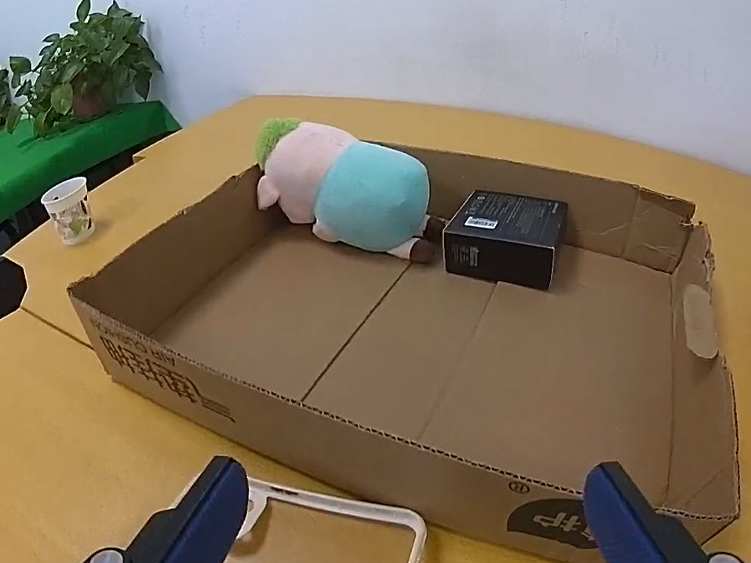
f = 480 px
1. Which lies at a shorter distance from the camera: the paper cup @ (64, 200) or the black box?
black box
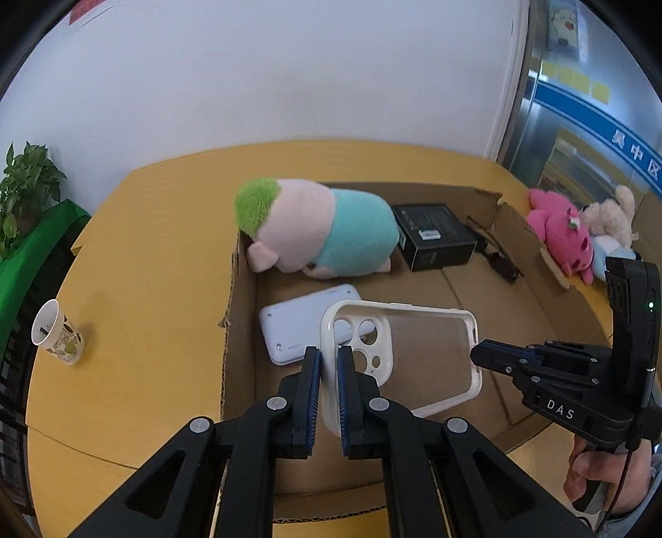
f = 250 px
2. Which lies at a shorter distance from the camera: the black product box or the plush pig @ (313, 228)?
plush pig
